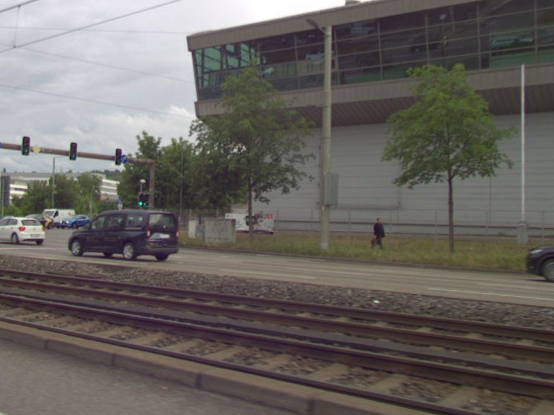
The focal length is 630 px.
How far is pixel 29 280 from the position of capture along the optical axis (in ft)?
49.7

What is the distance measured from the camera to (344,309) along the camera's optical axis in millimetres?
10598

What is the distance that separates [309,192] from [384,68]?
453 inches

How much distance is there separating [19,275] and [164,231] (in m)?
6.07

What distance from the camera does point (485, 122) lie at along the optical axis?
1089 inches

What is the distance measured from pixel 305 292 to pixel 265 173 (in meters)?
21.4

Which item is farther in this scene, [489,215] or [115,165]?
[489,215]

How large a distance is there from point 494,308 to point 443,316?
0.73 meters

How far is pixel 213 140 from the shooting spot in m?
33.9

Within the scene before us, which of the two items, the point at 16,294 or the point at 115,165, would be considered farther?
the point at 115,165

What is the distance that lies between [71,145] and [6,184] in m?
38.1

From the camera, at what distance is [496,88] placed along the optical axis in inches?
1634

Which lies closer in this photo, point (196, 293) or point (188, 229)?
point (196, 293)

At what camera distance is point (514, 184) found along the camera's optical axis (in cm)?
4474

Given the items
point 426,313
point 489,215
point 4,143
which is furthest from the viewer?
point 489,215

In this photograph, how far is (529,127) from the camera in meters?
44.5

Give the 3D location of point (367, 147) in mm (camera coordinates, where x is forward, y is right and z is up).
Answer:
(49183, 6476, 4376)

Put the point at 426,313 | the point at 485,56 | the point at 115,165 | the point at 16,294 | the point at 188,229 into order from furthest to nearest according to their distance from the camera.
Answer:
the point at 485,56
the point at 115,165
the point at 188,229
the point at 16,294
the point at 426,313

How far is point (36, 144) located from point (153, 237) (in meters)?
16.5

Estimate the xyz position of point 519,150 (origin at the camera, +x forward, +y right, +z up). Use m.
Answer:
(44.66, 15.37, 3.62)

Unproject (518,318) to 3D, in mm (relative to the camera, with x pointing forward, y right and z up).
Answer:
(10147, 3463, -1582)

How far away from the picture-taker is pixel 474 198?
45769 mm

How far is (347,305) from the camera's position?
449 inches
